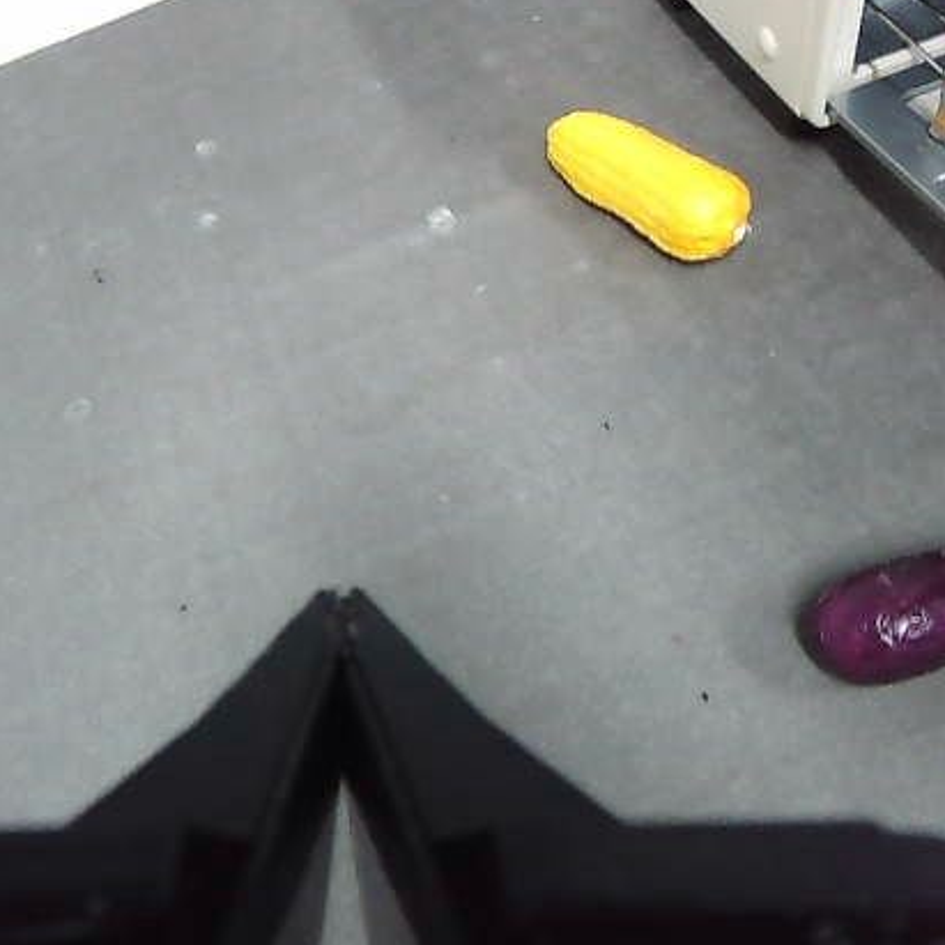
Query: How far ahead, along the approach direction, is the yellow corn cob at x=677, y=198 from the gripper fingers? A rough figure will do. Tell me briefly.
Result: 16 inches more.
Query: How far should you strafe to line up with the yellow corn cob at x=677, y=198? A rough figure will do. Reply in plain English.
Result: 7 inches right to line up with the yellow corn cob at x=677, y=198.
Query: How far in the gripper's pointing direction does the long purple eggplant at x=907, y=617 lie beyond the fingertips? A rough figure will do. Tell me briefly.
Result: 9 inches more.
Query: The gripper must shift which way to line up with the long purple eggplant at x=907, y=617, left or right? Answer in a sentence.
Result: That's right.
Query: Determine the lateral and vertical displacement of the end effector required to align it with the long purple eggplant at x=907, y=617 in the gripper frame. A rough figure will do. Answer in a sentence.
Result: To line the gripper up with the long purple eggplant at x=907, y=617 in its own frame, it should move 8 inches right and 5 inches down.
